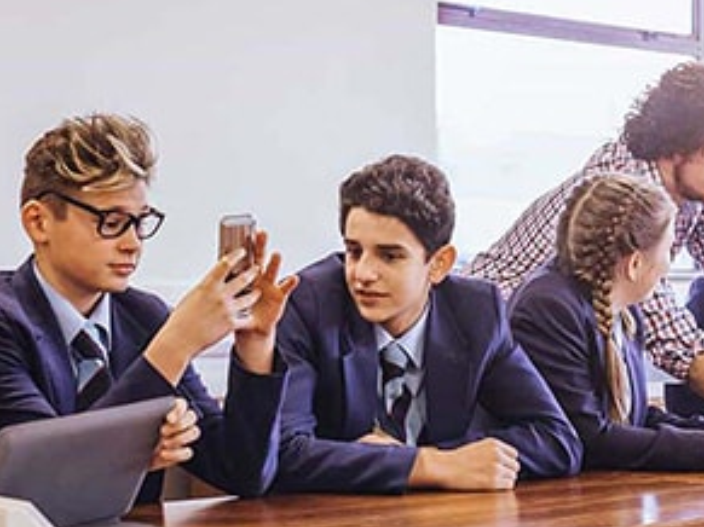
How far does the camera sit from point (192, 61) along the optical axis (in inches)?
135

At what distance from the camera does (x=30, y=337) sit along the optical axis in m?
2.05

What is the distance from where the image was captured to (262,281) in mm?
1996

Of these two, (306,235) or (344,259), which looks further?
(306,235)

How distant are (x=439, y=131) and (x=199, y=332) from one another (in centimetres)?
222

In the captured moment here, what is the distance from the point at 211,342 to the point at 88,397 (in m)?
0.24

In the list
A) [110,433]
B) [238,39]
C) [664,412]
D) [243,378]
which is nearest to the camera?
[110,433]

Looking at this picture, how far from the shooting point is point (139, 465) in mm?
1737

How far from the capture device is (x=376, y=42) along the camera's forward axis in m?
3.72

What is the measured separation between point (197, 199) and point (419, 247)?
123 centimetres

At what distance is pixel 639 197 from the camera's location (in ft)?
8.35

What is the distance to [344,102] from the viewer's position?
12.0 feet

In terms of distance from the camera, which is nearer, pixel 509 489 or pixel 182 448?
pixel 182 448

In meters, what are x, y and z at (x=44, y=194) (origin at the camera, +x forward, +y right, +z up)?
(2.10, -0.40, 0.09)

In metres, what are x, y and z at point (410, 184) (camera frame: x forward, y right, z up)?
(2.30, 0.08, 0.11)

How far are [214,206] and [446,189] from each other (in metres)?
1.20

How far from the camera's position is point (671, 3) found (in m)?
4.64

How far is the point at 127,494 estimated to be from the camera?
1.76 metres

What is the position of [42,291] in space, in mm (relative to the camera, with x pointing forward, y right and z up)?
(2104, -407, -37)

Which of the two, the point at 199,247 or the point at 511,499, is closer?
the point at 511,499

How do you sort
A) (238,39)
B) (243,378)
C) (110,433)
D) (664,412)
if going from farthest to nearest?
(238,39)
(664,412)
(243,378)
(110,433)

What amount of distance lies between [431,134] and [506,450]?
1.72 metres

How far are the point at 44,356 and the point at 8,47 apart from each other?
4.26 feet
